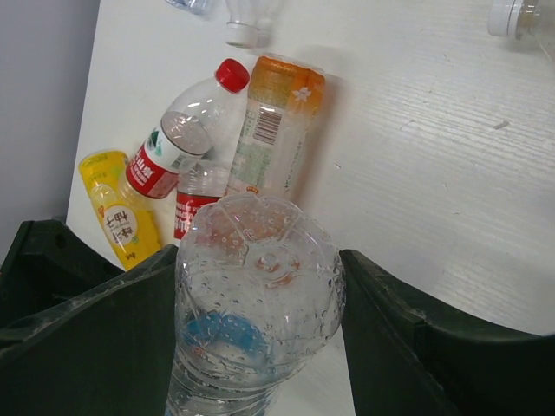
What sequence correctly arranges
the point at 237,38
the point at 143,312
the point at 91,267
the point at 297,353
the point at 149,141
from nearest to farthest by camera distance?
the point at 143,312, the point at 297,353, the point at 91,267, the point at 237,38, the point at 149,141

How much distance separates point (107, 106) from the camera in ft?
1.921

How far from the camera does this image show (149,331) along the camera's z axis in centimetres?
10.1

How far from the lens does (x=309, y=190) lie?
36.6 centimetres

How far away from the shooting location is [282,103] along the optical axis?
312mm

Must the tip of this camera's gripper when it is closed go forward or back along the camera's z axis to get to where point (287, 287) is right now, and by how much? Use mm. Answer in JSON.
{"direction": "back", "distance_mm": 26}

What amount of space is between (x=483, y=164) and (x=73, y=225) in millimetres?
671

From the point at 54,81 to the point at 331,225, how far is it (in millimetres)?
551

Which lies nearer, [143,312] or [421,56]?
[143,312]

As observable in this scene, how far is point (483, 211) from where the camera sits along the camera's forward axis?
0.906ft

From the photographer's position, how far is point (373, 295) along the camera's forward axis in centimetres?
9.8

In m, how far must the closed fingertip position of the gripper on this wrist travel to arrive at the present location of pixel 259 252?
0.021

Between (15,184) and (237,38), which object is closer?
(237,38)

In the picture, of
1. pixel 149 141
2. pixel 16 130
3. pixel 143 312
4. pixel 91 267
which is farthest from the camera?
pixel 16 130

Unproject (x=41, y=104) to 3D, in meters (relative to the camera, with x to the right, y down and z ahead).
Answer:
(-0.398, -0.175, 0.614)

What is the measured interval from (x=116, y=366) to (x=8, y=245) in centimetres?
74.7

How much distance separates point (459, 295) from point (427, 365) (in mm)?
253

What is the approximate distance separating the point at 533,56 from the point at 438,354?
272mm

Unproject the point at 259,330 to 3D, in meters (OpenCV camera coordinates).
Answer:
(-0.006, 0.038, 0.117)

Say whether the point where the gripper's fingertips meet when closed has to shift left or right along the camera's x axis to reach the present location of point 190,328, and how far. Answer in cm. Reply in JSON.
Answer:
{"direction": "left", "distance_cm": 2.2}

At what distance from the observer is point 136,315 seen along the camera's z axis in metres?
0.090

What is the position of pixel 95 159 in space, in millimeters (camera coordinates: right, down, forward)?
(-247, -66, 499)

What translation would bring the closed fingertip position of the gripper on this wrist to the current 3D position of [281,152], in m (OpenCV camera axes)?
(0.010, -0.066, 0.177)

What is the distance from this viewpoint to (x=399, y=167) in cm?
31.2

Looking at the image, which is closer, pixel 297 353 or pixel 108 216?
pixel 297 353

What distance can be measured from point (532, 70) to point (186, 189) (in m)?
0.305

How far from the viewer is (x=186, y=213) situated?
385mm
